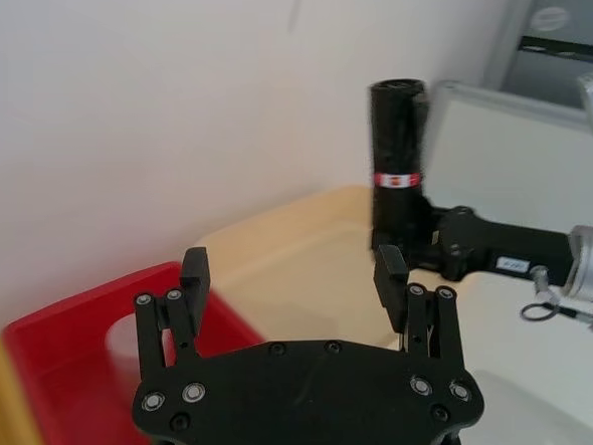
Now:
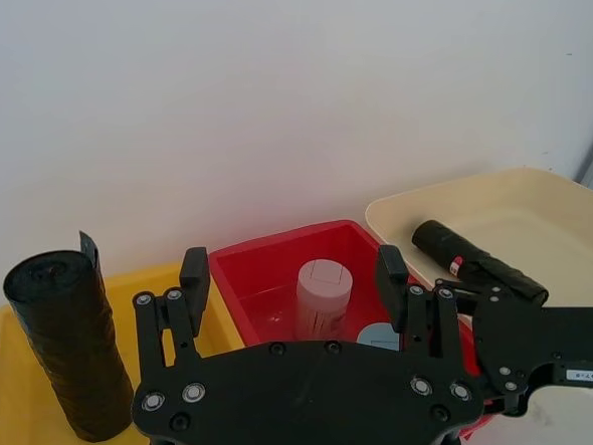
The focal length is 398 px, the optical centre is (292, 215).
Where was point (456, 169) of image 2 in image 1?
[280, 193]
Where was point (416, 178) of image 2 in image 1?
[240, 207]
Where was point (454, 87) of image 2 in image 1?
[261, 119]
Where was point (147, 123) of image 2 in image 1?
out of view
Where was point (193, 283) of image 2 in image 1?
on the gripper
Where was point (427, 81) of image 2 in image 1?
[232, 116]
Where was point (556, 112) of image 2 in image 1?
[363, 131]
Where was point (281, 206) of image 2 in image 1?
[89, 258]
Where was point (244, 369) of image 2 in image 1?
on the gripper
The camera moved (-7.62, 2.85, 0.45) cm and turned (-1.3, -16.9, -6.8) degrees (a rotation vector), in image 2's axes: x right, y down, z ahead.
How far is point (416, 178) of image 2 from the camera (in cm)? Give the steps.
In image 1: (240, 207)
Lens distortion: small
Without the rotation = (240, 207) rotated by (1.3, 16.9, 6.8) degrees = (360, 199)
Shift in x = 360 - 416 = -56 px
Pixels from centre = 360 - 292 = 68 px
Depth = (focal length * move right - pixels from centre * move ahead) / shift = (398 * (-7.62) - 68 * 0.45) / (-56) = (-3032.76 - 30.6) / (-56) = -3063.36 / (-56) = 54.7 cm
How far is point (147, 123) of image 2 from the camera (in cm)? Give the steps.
In image 1: out of view, so can't triangulate
Estimated depth ≈ 34.2 cm
